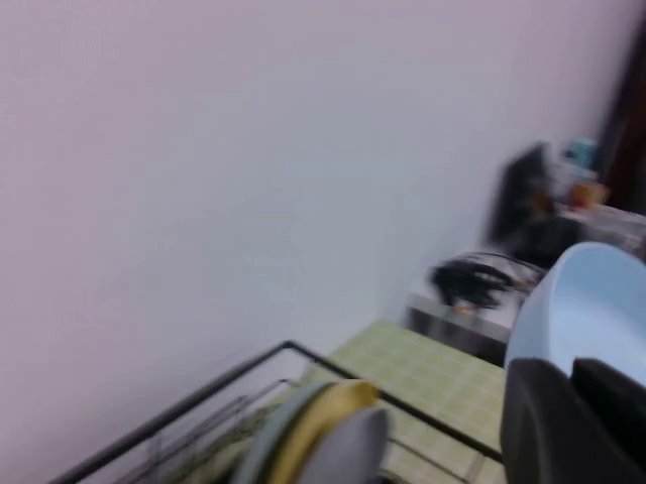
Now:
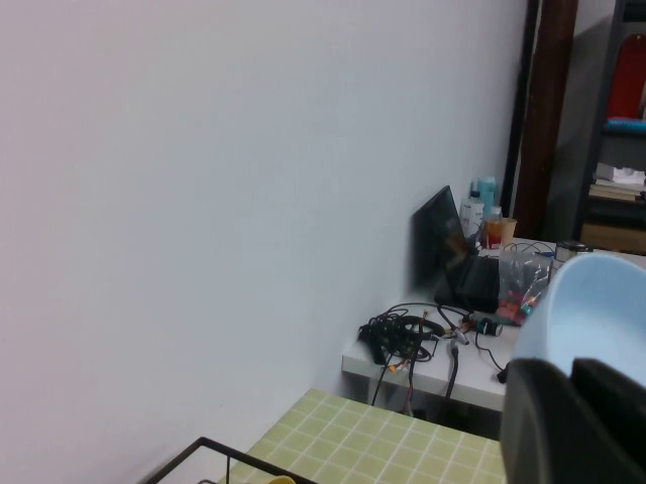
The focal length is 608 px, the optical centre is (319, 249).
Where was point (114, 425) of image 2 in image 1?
[217, 313]
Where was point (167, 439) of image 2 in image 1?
[255, 335]
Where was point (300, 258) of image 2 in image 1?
[391, 191]
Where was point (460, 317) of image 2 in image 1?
[532, 272]
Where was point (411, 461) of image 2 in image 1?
[470, 396]
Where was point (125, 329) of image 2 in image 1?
[238, 228]
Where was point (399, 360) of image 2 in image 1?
[465, 304]
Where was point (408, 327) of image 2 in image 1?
[478, 274]
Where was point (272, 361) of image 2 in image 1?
[351, 284]
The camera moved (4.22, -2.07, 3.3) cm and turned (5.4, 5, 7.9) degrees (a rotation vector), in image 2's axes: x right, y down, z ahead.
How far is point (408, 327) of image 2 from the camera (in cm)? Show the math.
Same point in image 1: (478, 274)
Lens distortion: small
Corrected for the turn = (478, 274) rotated by (-5.4, -5, -7.9) degrees = (429, 312)
Disparity in x = 429 − 408 = 21 px
Pixels from centre = 429 − 319 = 110 px
Depth = (focal length × move right − pixels from centre × move ahead) / disparity = (608 × 4.22 − 110 × 3.3) / 21 = (2565.76 − 363) / 21 = 2202.76 / 21 = 104.9 cm
